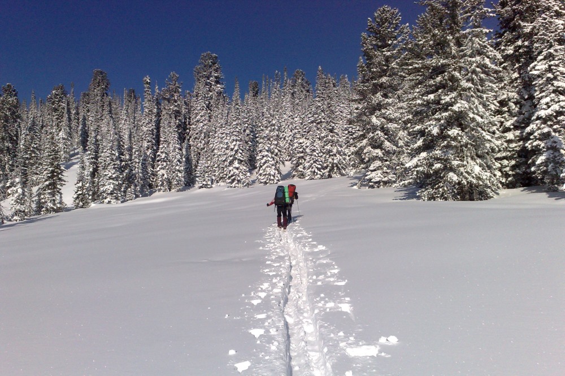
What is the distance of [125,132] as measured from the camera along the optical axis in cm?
7519

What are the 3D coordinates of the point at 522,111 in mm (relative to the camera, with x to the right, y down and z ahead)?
(13826, -4419, 18625)

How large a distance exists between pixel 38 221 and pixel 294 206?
21.5 meters

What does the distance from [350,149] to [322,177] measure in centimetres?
2239

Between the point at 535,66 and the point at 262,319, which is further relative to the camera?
the point at 535,66

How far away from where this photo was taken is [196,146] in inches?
2559

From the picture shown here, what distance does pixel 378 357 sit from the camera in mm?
3502

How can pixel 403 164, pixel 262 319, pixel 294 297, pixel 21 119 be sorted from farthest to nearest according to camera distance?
1. pixel 21 119
2. pixel 403 164
3. pixel 294 297
4. pixel 262 319

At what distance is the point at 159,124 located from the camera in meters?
72.8

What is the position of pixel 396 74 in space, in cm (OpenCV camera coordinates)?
(903, -896, 2556)

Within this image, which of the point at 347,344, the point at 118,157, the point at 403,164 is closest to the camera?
the point at 347,344

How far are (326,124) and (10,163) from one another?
51.5m

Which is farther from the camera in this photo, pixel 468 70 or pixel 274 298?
pixel 468 70

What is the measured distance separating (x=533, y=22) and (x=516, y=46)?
145 cm

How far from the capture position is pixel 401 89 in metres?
25.1

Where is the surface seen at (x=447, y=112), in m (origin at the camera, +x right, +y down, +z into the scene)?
(8.47, -3.88, 16.59)

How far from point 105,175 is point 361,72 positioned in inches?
1563

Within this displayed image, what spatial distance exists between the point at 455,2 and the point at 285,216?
15.1m

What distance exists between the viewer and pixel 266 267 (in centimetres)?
734

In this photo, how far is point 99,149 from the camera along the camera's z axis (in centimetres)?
5134

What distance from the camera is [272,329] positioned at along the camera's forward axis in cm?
433

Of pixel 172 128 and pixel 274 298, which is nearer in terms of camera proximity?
pixel 274 298

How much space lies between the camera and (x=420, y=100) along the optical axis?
17953 mm
